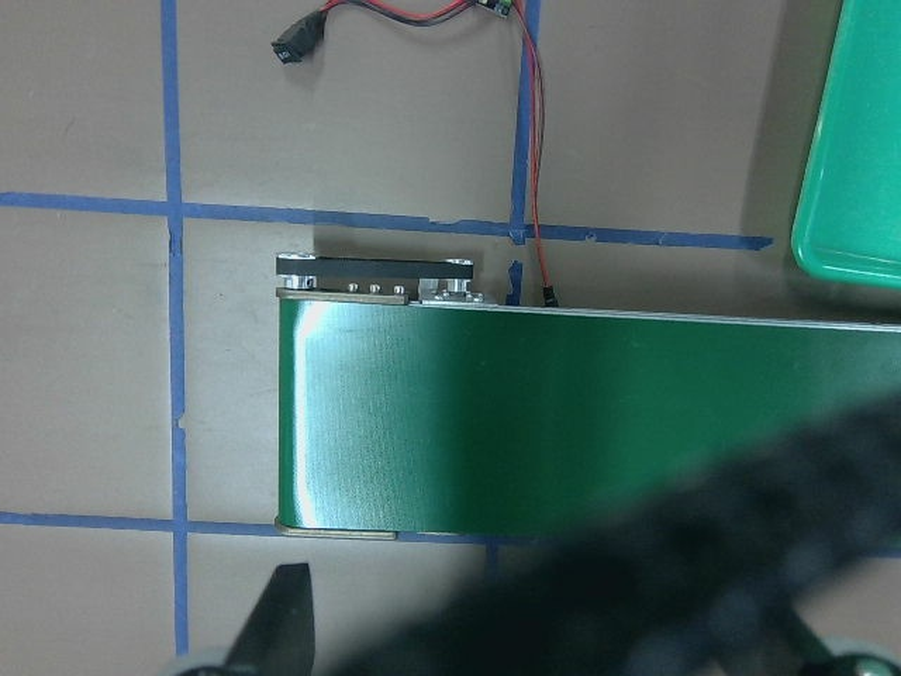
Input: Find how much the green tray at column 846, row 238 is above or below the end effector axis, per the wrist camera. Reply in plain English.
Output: In the tool frame, the up-or-down offset from the tool line to the green tray at column 846, row 238 is 0.098 metres up.
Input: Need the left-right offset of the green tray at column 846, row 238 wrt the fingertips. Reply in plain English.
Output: Compared with the fingertips, the green tray at column 846, row 238 sits off to the side by 0.272 metres right.
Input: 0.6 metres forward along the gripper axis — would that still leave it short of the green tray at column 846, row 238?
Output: No
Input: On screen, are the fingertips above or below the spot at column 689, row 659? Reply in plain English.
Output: In the image, the fingertips are above the spot at column 689, row 659.
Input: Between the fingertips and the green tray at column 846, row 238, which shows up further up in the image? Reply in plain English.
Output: In the image, the green tray at column 846, row 238 appears further up.
